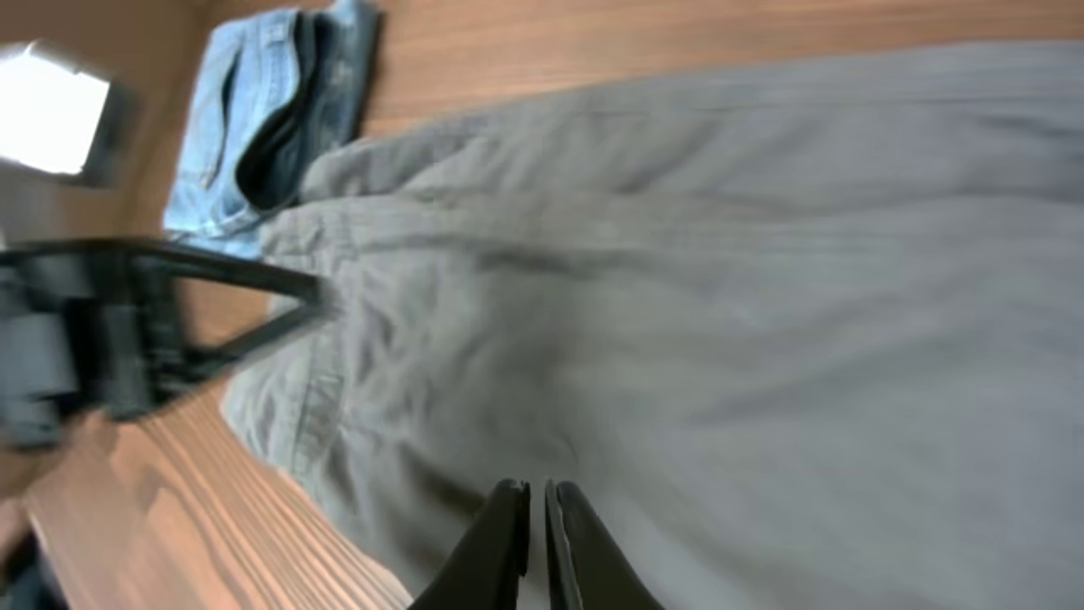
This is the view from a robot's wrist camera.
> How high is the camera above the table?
Approximately 24.7 cm.
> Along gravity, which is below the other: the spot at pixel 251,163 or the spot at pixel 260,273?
The spot at pixel 251,163.
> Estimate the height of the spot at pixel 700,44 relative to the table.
Approximately 0.0 cm.
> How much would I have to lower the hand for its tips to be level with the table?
Approximately 16.3 cm.
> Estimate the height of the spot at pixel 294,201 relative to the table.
Approximately 2.1 cm.
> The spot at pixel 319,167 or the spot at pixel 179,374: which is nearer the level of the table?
The spot at pixel 319,167.
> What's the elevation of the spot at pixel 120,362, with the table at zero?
Approximately 17.0 cm.
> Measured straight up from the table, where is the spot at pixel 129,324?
Approximately 17.2 cm.
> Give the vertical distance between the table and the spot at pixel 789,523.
Approximately 0.0 cm.
